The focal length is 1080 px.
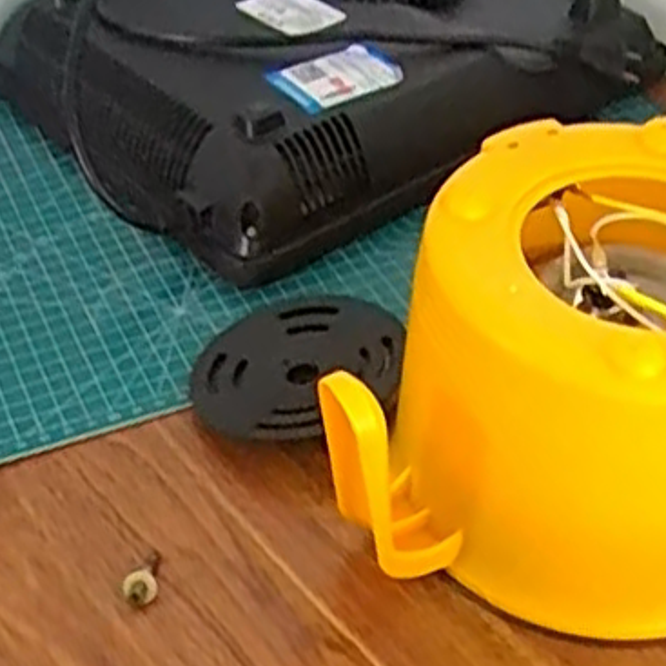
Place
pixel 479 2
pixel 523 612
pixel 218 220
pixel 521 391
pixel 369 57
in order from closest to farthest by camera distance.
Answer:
pixel 521 391 < pixel 523 612 < pixel 218 220 < pixel 369 57 < pixel 479 2

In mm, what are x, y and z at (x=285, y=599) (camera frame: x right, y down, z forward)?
(-18, 99, 396)

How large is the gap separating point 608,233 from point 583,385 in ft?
0.32

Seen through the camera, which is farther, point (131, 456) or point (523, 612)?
point (131, 456)

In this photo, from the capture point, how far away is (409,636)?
38.7 cm

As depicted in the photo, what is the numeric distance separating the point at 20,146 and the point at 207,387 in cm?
22.8

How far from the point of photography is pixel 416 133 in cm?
57.4

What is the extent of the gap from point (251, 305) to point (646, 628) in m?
0.24

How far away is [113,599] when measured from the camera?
39.6 centimetres

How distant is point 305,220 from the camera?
543 millimetres

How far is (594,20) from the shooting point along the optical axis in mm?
653

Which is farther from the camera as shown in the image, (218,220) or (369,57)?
(369,57)

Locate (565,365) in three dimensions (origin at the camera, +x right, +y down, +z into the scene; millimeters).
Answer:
(73, 10, 334)

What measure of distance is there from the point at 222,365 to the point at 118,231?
112 mm

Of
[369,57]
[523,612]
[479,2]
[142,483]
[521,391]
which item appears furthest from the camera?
[479,2]

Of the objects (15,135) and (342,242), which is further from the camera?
(15,135)

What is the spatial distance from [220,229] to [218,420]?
0.11 m

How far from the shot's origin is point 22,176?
1.962 ft

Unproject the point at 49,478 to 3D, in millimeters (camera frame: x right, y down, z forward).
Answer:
(-115, 59, 439)

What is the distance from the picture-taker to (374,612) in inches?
15.50

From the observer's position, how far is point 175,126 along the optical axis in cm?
57.4

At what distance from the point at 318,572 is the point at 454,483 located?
0.210ft

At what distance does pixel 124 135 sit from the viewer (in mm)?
593
